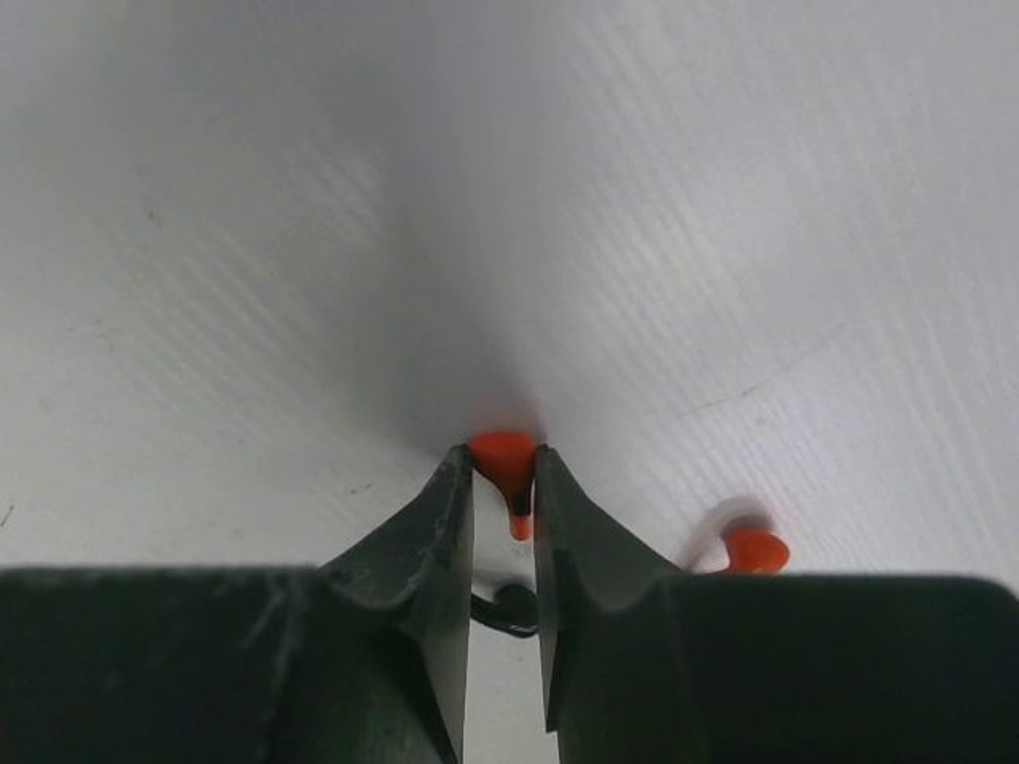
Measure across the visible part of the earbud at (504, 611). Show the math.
Physical size ≈ 1.2 cm
Edge pixels: (504, 586), (504, 632)
Size in pixels = 632 - 586 = 46 px
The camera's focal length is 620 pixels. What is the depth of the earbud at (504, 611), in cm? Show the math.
Depth = focal length × physical size / size in pixels = 620 × 1.2 / 46 = 16.2 cm
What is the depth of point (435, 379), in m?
0.141
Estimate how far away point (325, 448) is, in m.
0.150
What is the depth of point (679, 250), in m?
0.126
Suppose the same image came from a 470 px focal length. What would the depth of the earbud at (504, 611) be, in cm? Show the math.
Depth = focal length × physical size / size in pixels = 470 × 1.2 / 46 = 12.3 cm
